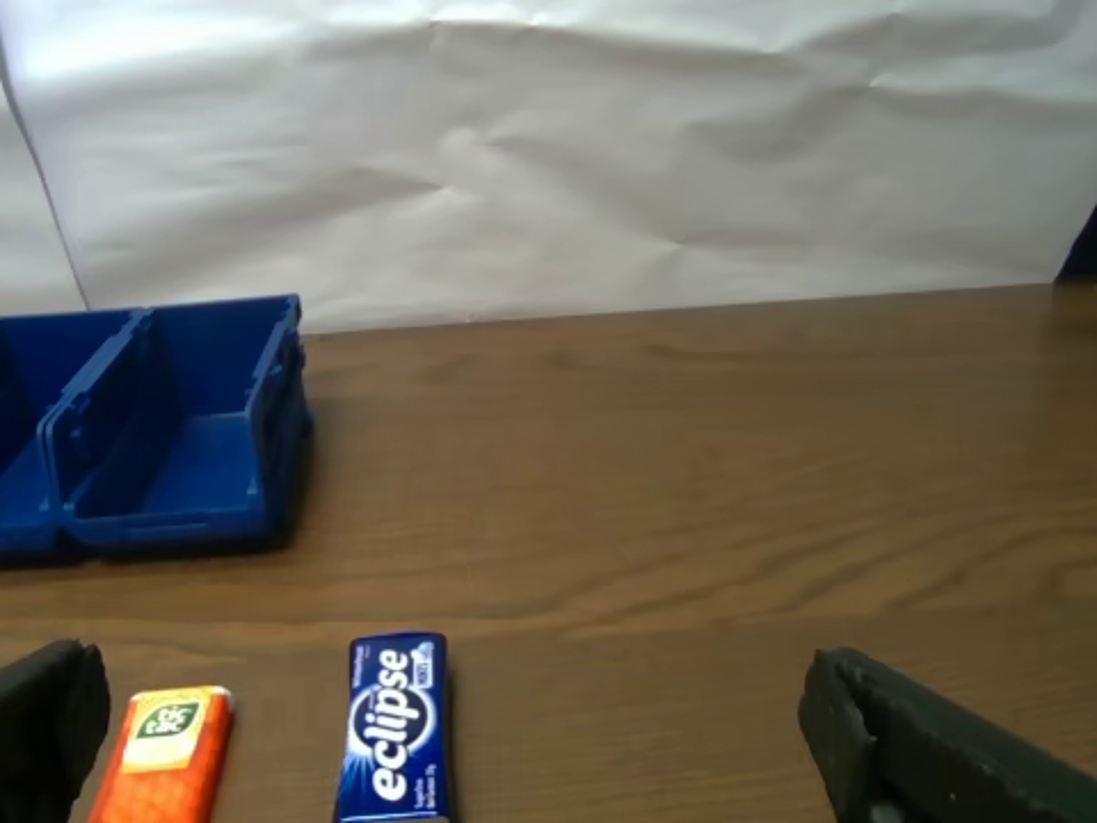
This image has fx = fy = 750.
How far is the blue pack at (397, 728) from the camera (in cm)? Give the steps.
Real size ≈ 3.5 cm
Endpoints: (348, 728), (446, 728)
Apparent size = 446 - 348 = 98 px
Depth = focal length · real size / apparent size = 750 · 3.5 / 98 = 26.8 cm
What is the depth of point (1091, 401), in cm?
46.6
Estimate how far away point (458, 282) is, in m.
0.602
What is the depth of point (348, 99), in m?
0.527
